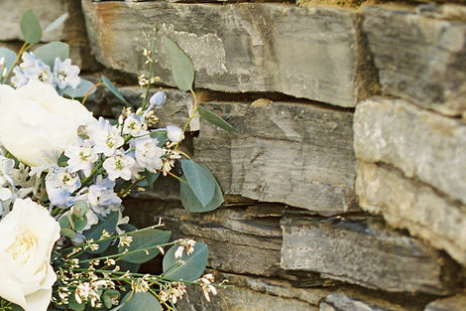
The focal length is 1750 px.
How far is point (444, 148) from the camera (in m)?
1.047
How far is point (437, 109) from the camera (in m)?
1.052
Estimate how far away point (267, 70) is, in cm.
117.7
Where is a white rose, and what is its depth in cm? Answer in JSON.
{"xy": [15, 258], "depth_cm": 119.8}
